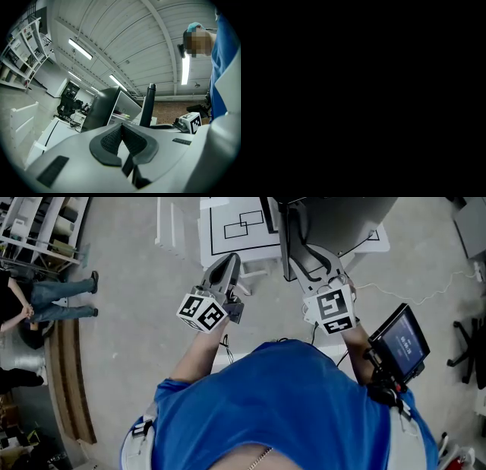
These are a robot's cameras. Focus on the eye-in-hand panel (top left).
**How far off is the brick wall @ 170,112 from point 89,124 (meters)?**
About 3.083 m.

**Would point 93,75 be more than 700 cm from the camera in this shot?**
No.

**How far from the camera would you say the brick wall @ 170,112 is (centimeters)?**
About 208.6 cm.

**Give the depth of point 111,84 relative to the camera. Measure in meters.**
About 3.681 m.

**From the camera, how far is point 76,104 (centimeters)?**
About 253.3 cm.

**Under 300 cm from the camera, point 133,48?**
Yes.

